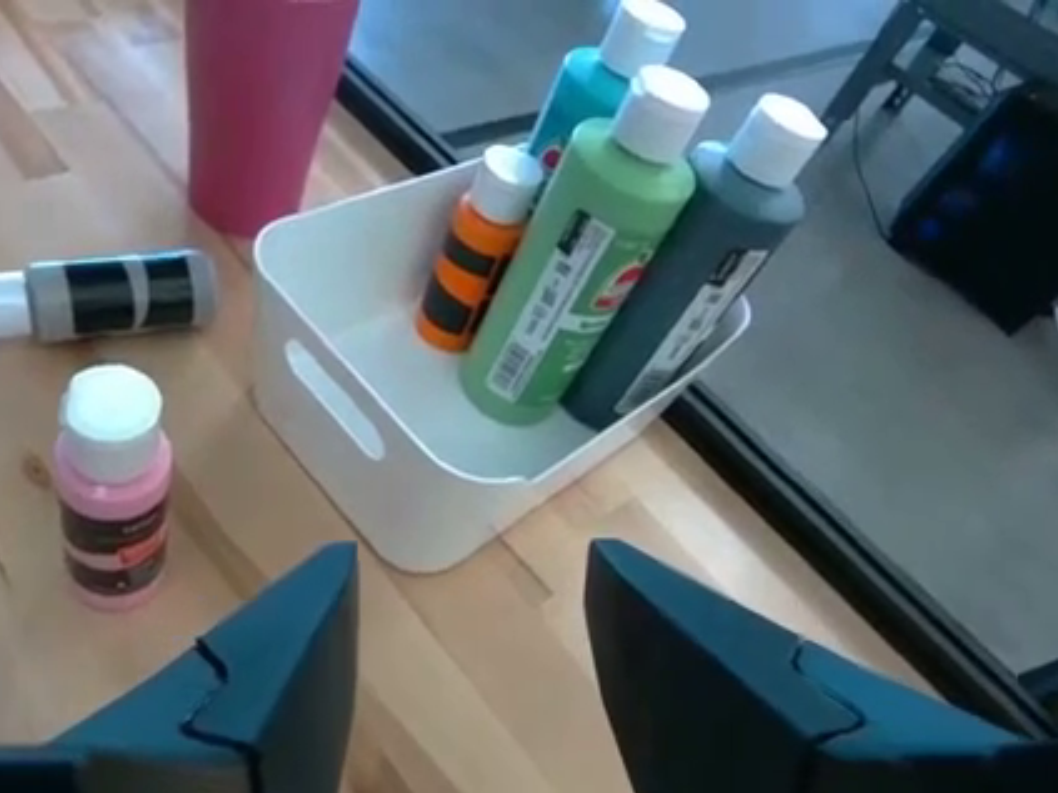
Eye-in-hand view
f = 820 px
- Can I get the width of the pink bottle located at (113, 451)?
- 3.1 centimetres
- Please tell me the depth of the pink bottle located at (113, 451) as seen from the camera.
- 22.0 centimetres
